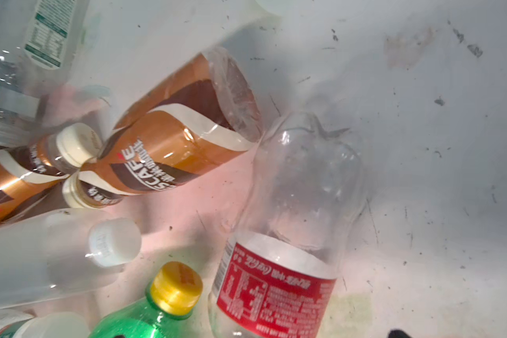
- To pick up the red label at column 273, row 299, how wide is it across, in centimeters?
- 3.1 centimeters.
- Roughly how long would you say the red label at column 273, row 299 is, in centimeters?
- 5.1 centimeters.
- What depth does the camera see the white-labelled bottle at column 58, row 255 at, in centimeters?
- 17.8 centimeters.
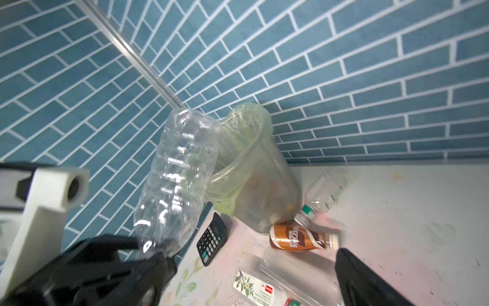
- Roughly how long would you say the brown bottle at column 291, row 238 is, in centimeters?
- 16.3 centimeters.
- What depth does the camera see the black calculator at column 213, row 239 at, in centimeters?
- 63.4 centimeters.
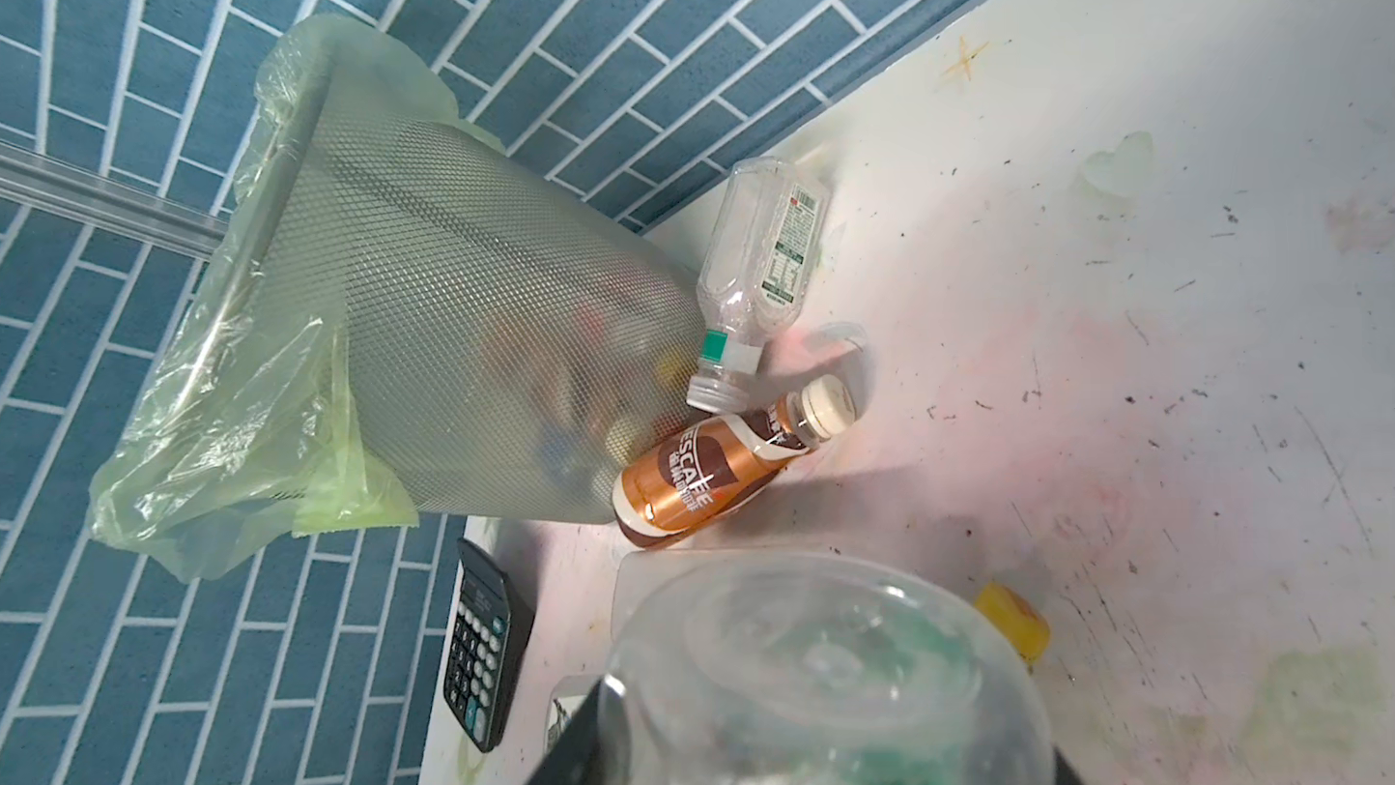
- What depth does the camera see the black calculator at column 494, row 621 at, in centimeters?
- 56.9 centimeters.
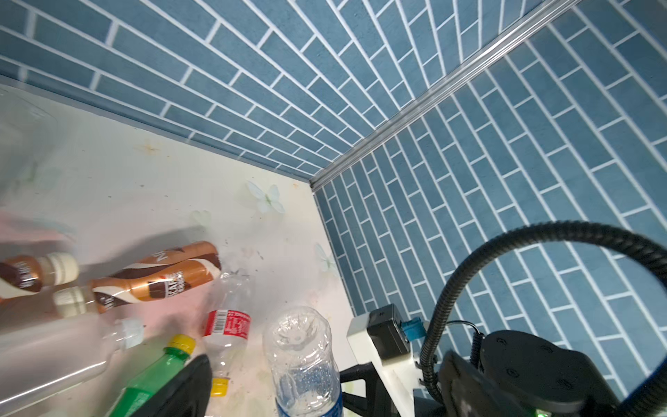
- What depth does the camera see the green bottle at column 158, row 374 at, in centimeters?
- 25.5 centimeters.
